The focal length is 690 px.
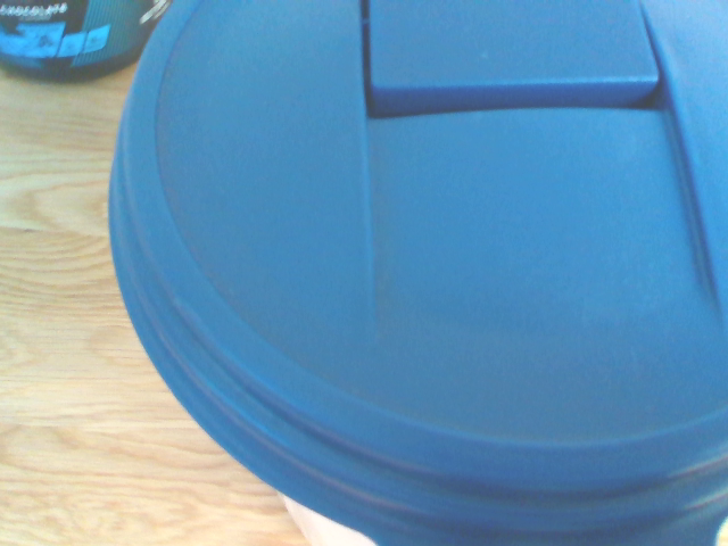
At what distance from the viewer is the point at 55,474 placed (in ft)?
0.880

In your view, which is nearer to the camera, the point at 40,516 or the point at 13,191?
the point at 40,516

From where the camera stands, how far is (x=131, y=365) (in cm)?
29.1

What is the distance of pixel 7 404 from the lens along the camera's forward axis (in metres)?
0.281

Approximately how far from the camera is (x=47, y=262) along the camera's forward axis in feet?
1.027

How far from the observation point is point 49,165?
338 mm

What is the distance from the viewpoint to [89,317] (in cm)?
30.1

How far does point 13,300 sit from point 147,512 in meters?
0.113

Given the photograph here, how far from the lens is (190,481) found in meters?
0.269

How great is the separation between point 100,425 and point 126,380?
0.020m

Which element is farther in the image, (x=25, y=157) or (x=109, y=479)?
(x=25, y=157)

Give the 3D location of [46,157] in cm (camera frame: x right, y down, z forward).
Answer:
(-15.6, -5.3, 34.0)

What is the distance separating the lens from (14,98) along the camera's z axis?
35.6cm

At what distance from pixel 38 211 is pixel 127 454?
127 mm

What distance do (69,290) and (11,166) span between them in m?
0.077

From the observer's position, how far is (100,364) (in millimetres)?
291

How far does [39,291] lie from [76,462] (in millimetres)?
80

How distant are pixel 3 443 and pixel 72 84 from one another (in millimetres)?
187

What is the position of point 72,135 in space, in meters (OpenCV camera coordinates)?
(-0.146, -0.065, 0.347)

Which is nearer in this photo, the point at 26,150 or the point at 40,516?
the point at 40,516

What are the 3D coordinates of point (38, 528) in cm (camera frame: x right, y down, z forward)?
(-12.2, 9.7, 25.8)
